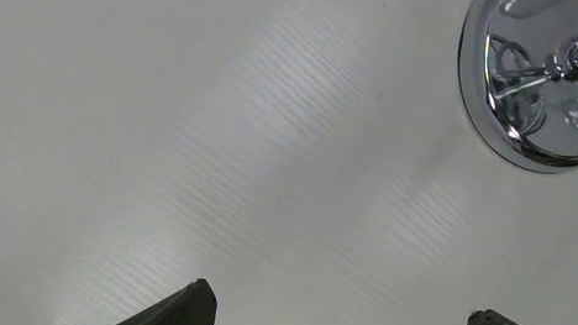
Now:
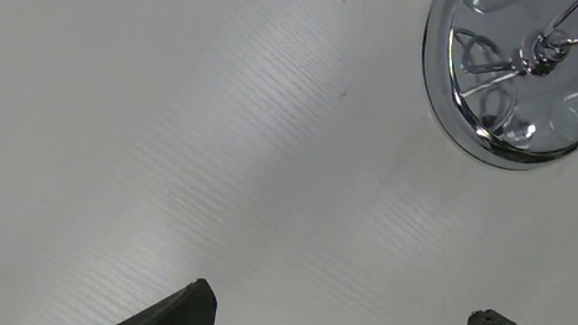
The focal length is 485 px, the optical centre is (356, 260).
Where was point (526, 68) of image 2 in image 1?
[560, 73]
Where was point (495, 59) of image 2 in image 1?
[526, 65]
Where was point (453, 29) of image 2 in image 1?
[490, 34]
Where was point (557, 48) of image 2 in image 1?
out of view
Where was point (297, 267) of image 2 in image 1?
[330, 262]
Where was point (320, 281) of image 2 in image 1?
[352, 276]
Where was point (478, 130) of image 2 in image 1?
[510, 132]
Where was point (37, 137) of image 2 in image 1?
[90, 129]
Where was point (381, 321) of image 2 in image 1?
[409, 318]
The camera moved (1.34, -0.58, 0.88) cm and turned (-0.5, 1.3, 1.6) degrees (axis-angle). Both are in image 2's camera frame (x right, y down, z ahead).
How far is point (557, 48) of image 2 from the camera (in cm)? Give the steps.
In image 1: out of view, so can't triangulate
Estimated depth ≈ 31.3 cm
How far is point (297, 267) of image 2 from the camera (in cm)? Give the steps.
In image 1: (330, 262)
Lens distortion: small
Without the rotation = (330, 262) rotated by (0.5, -1.3, -1.6) degrees = (319, 259)
Parallax in x = 319 - 297 = 22 px
Pixels from centre = 319 - 356 = -37 px
Depth = (focal length × move right - pixels from centre × move ahead) / parallax = (485 × 1.34 - (-37) × 0.88) / 22 = (649.9 - (-32.56)) / 22 = 682.46 / 22 = 31.0 cm
